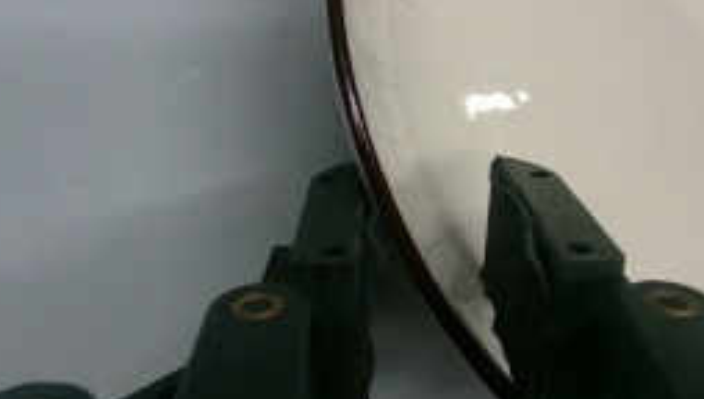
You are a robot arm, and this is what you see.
The camera is separated from the plate located at (658, 114) by 0.157 meters.
The camera is separated from the spot at (561, 270) by 0.069 meters.
The camera is separated from the table located at (9, 114) by 0.098 meters.
The camera is separated from the spot at (539, 42) by 0.148 meters.
The camera is separated from the spot at (278, 300) by 0.068 meters.
